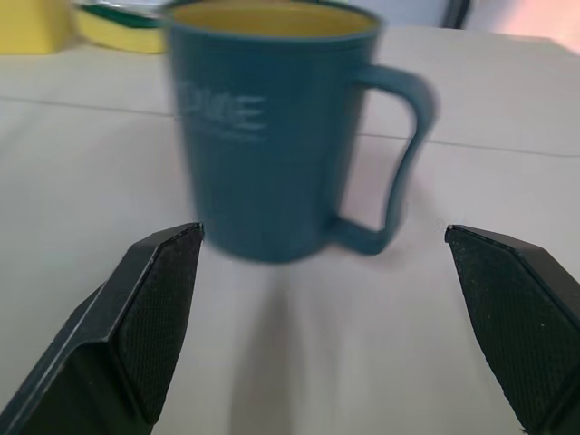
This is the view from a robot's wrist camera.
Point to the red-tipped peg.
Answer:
I don't see the red-tipped peg anywhere in the frame.
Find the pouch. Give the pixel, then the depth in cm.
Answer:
I can't see the pouch here.
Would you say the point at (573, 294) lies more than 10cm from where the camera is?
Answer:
no
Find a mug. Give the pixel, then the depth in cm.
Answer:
(273, 136), 12cm
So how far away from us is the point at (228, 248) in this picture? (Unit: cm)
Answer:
around 16cm
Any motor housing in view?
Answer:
no
